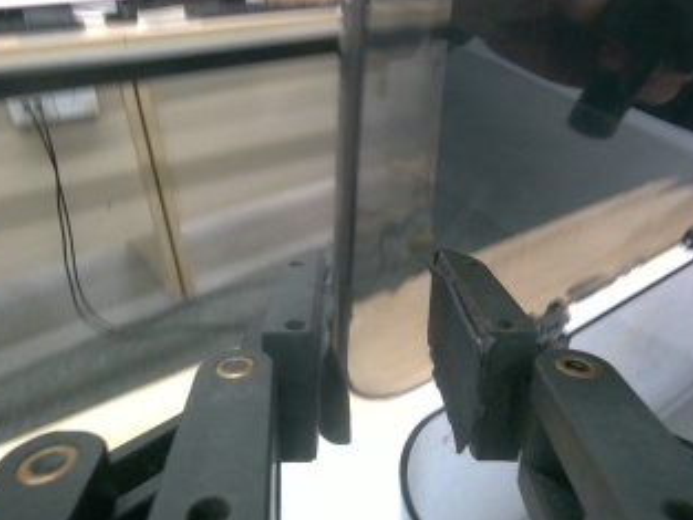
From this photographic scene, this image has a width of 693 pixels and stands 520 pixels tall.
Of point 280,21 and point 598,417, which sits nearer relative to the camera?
point 598,417

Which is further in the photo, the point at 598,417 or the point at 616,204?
the point at 616,204

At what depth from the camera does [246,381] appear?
6.8 centimetres

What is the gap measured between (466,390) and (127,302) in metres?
1.51

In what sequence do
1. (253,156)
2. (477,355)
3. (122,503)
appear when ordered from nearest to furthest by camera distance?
1. (122,503)
2. (477,355)
3. (253,156)

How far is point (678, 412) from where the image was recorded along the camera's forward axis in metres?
0.23

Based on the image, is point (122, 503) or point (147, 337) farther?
point (147, 337)

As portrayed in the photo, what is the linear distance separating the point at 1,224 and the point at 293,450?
1227 millimetres

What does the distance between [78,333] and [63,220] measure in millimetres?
370

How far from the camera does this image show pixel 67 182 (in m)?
1.08

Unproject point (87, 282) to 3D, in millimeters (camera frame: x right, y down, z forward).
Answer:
(-824, 71, 1500)

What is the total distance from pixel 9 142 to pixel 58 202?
0.16 metres

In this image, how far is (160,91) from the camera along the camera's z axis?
3.757ft

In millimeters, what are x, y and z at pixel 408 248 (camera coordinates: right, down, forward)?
(14, -2, 109)

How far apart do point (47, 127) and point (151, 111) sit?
231mm

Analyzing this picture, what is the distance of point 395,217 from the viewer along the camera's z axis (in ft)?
0.33

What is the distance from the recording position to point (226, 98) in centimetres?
124.3

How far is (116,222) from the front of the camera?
1197 millimetres

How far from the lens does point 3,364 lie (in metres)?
1.22

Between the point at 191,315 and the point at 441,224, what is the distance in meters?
1.35

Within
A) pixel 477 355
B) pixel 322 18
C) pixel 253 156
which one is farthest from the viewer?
pixel 253 156

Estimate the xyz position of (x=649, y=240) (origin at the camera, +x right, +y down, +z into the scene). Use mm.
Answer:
(115, -7, 184)

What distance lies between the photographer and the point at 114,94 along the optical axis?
1072mm
